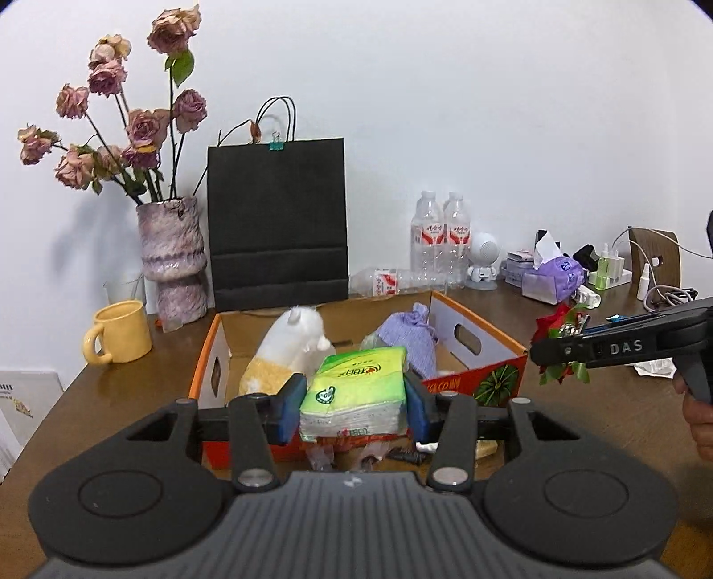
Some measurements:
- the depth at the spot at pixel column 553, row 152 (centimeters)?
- I'd say 76.5 centimeters.
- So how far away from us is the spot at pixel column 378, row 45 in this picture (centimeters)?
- Close to 59.3 centimeters.
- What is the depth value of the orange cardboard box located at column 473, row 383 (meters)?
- Close to 0.297 meters.
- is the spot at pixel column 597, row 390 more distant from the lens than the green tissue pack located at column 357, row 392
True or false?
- true
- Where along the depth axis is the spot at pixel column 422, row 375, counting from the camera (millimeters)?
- Maybe 377 millimeters.
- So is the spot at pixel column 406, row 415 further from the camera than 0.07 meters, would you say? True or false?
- true
